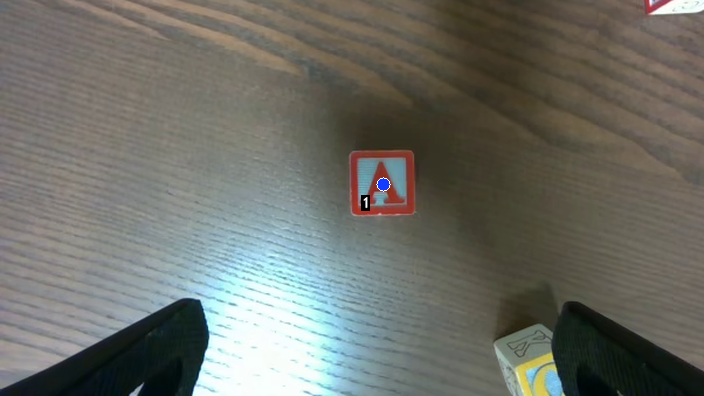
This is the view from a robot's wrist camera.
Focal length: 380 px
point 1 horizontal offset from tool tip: 0.3 centimetres to the right.
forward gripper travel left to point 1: 8.7 centimetres.
